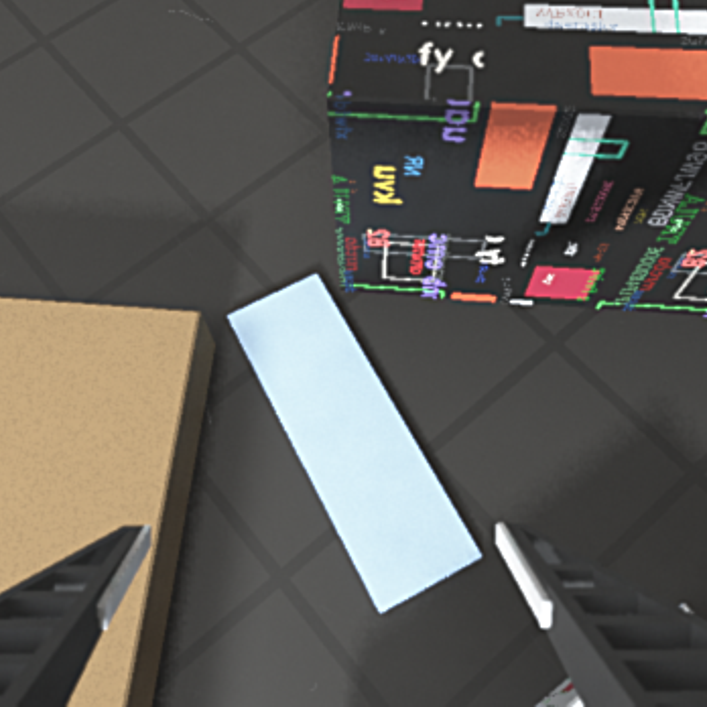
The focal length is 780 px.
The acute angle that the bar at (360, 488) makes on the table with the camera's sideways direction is 62 deg.
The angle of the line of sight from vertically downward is 23 deg.
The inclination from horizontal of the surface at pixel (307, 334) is 0 deg.
